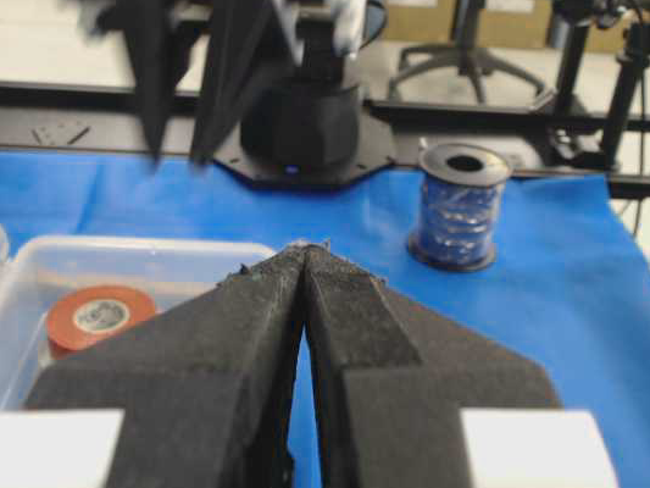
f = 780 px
Question: Compute the depth of the orange-red tape roll near (100, 319) in camera coordinates. Give it in cm. Just the number.
Answer: 40.4

Question: So which is further, the spot at pixel (207, 33) or the spot at pixel (466, 222)?
Answer: spot at pixel (466, 222)

Question: Find the real distance, not the image one, between the orange-red tape roll near (100, 319) and the spot at pixel (466, 222). Give it in cm. Just the number.
Answer: 28.2

Question: Depth reading at the spot at pixel (23, 93), in cm? Just the number.
Answer: 78.2

Question: Could you estimate how far the spot at pixel (187, 54) is from the camera, in cm? Just the number.
Answer: 34.6

Question: How distant is the spot at pixel (23, 93) from the spot at pixel (23, 377), in cm? Just the number.
Answer: 43.5

